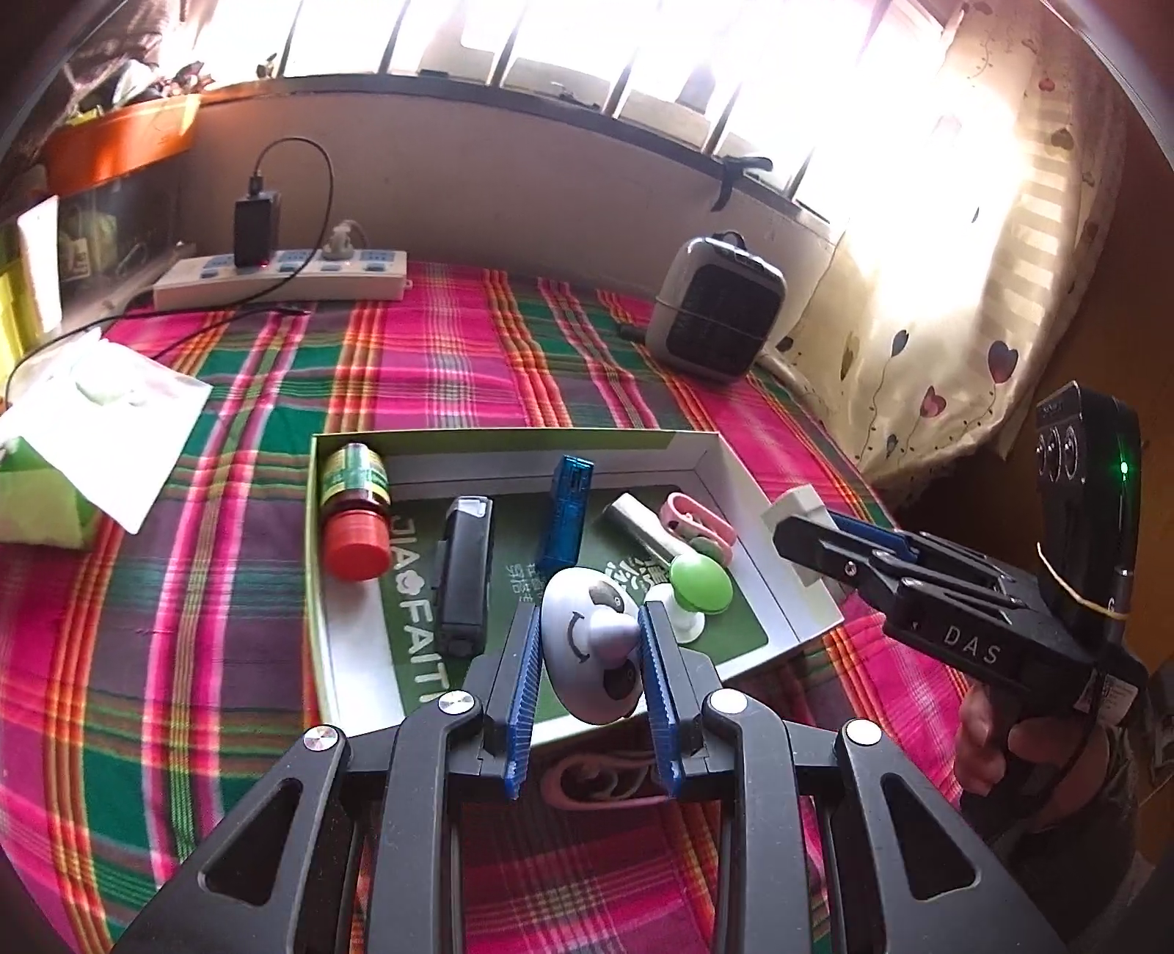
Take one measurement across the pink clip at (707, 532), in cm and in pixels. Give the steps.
Physical size ≈ 4.6 cm
Edge pixels: (664, 504), (732, 549)
Size in pixels = sqrt((732 - 664)^2 + (549 - 504)^2) = 82 px
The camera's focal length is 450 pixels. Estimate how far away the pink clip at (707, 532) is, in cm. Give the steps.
Depth = focal length * physical size / size in pixels = 450 * 4.6 / 82 = 25.2 cm
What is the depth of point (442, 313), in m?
0.360
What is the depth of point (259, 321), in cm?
27.6
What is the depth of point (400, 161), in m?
0.382
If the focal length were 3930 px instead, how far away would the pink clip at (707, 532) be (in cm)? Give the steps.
Depth = focal length * physical size / size in pixels = 3930 * 4.6 / 82 = 220.5 cm
